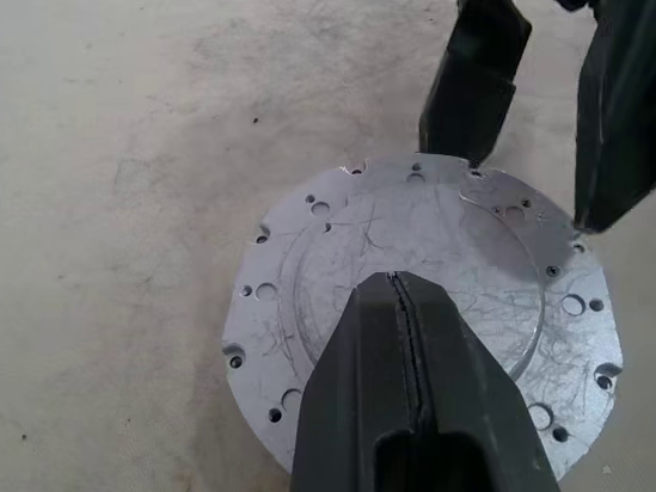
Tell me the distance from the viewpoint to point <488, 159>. 17.2 cm
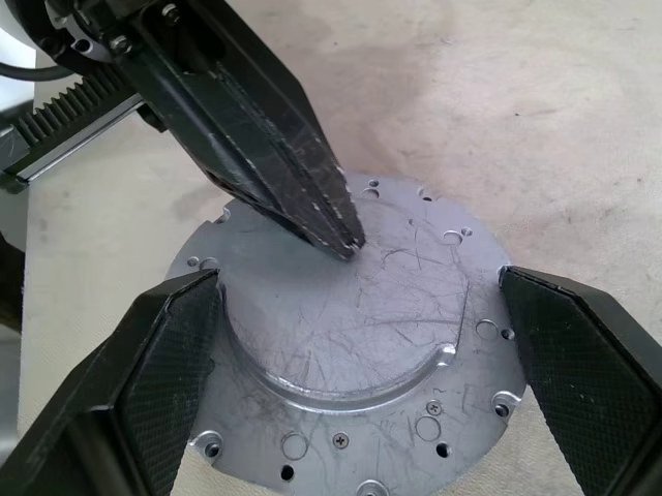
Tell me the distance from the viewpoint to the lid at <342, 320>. 9.5 cm
